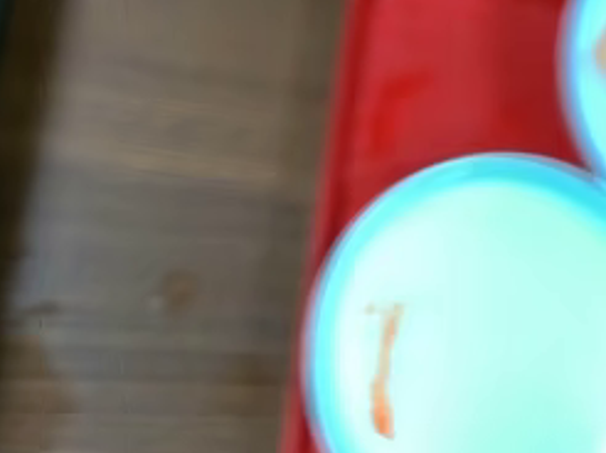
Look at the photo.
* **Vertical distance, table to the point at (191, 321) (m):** 0.000
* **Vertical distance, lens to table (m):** 0.350
